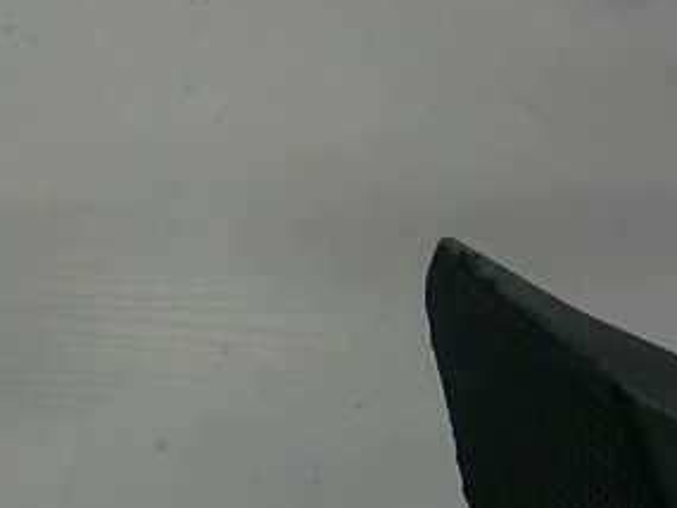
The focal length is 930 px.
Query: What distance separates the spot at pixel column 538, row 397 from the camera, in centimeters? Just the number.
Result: 11.0
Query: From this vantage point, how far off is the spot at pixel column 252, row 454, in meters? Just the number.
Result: 0.384
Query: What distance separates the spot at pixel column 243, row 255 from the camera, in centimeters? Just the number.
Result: 40.1
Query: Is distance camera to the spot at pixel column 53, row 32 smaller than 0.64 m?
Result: Yep.
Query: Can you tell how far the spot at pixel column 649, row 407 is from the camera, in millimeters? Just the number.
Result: 89
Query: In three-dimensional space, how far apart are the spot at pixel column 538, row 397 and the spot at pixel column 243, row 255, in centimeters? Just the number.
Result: 29.8
